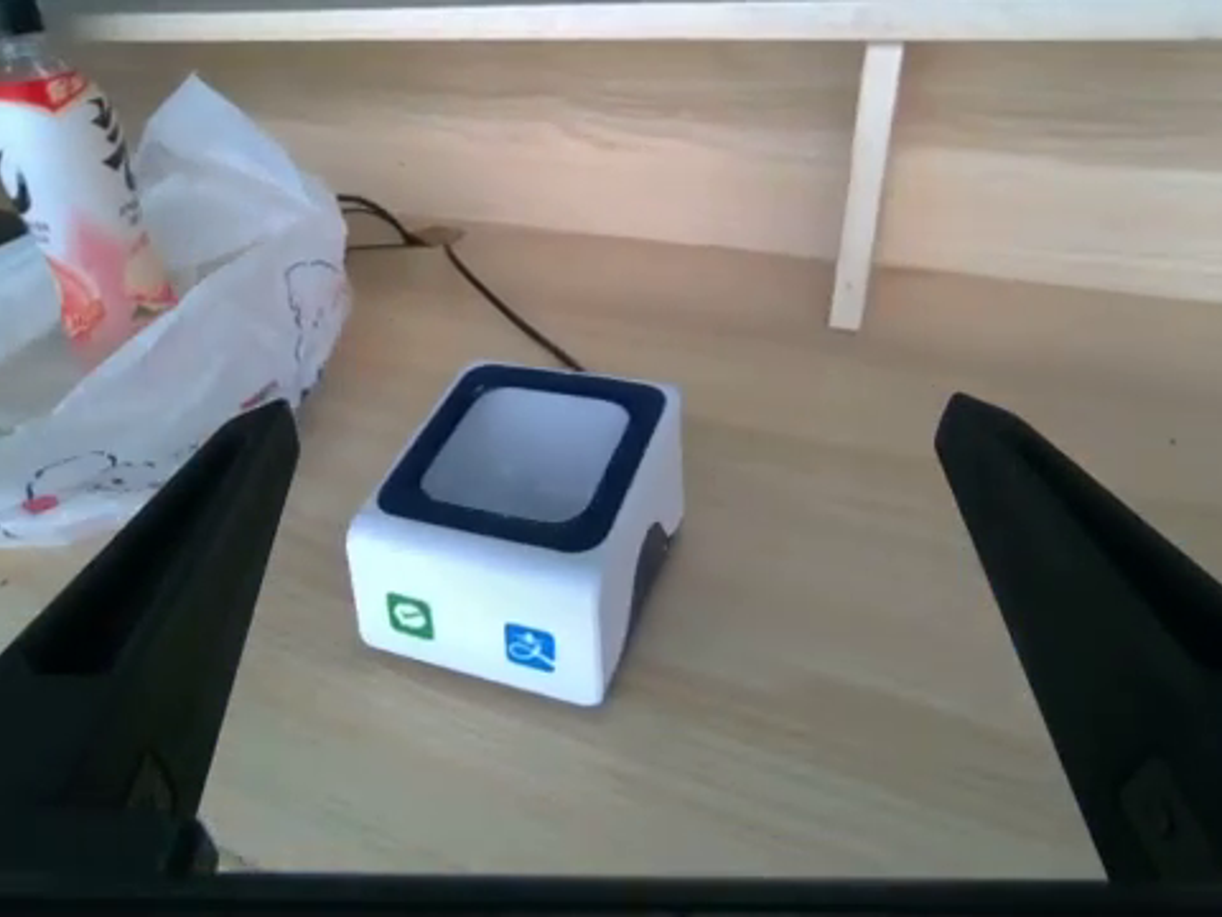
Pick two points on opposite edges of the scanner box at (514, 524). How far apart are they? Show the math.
Real size ≈ 12.8 cm
Endpoints: (472, 676), (557, 370)
Size in the image = sqrt((557 - 472)^2 + (676 - 370)^2) = 318 px
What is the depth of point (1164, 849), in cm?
7.8
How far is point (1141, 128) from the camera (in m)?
0.462
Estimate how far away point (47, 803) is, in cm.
6.3
